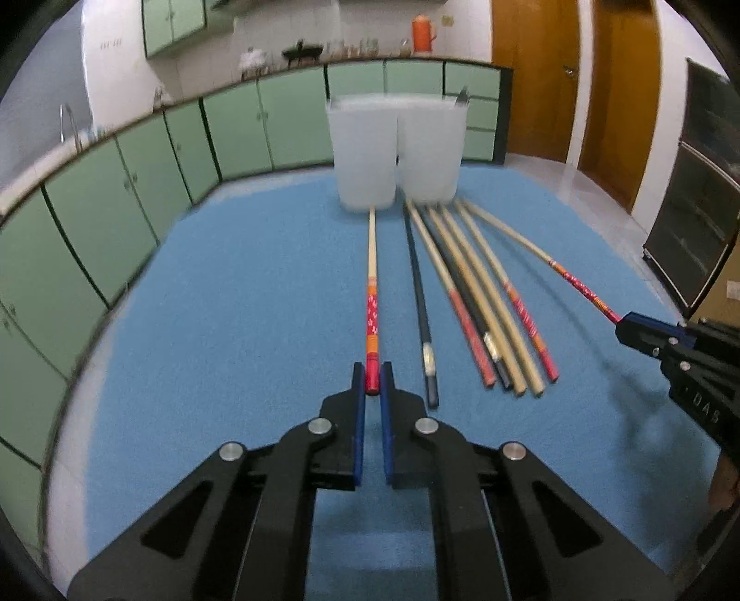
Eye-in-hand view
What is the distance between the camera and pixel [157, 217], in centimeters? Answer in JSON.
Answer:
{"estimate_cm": 118.7}
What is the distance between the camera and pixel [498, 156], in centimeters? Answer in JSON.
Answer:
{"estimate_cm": 165.3}
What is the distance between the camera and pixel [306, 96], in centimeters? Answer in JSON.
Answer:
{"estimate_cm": 141.5}
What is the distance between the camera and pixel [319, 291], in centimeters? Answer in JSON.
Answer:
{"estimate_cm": 21.8}
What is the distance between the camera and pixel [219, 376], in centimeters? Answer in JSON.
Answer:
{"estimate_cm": 16.8}
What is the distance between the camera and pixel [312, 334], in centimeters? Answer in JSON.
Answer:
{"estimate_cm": 18.9}
